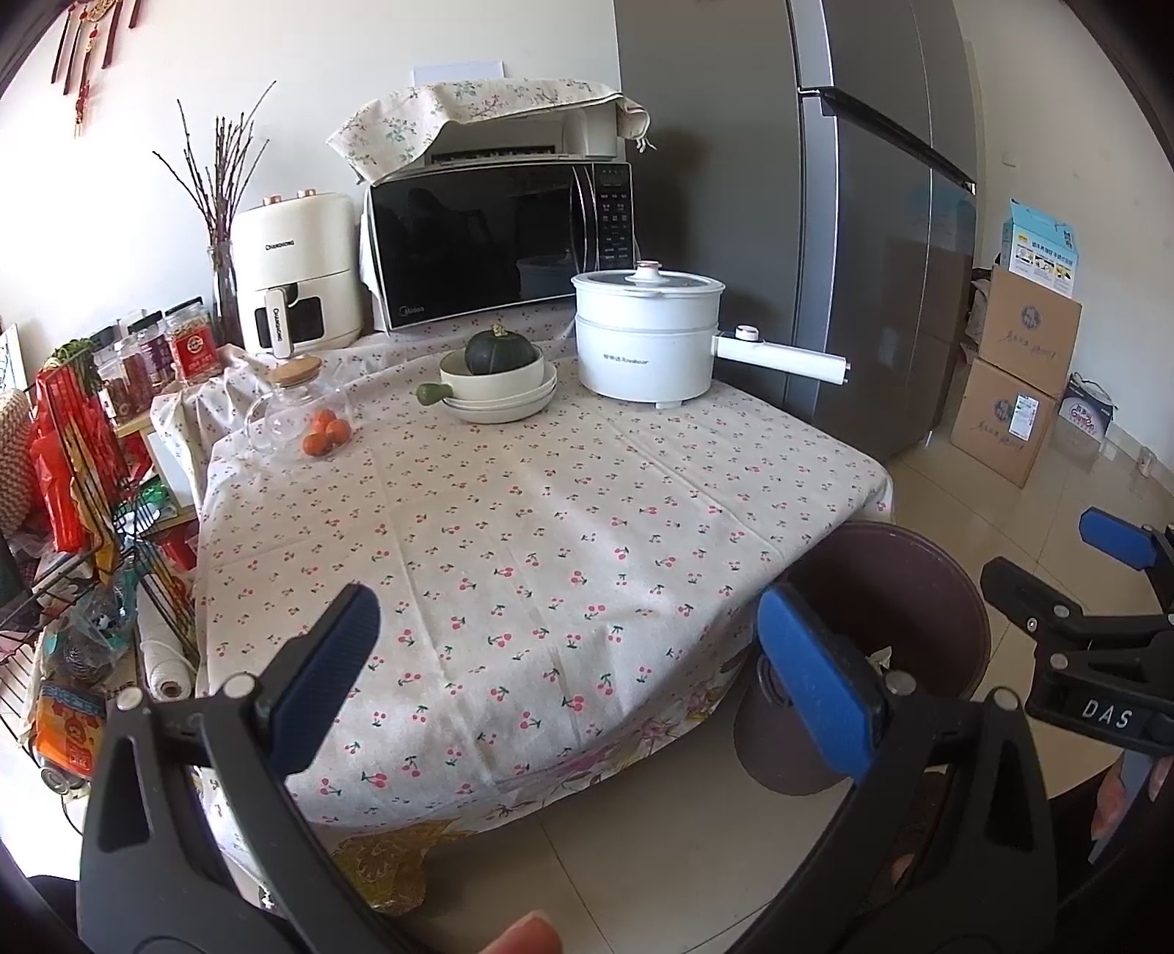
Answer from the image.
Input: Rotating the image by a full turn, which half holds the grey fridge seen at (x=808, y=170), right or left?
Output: Right.
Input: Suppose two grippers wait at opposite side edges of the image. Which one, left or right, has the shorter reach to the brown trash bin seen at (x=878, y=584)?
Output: Right.
